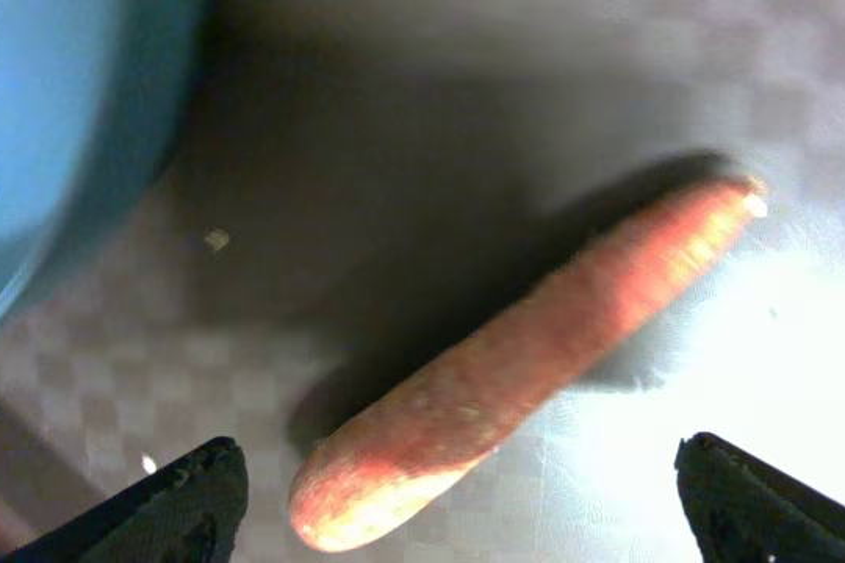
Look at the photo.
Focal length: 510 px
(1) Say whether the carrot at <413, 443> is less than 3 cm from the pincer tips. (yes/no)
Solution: yes
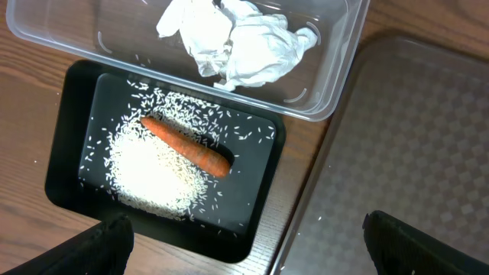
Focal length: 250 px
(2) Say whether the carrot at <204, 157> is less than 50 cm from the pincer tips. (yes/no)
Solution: yes
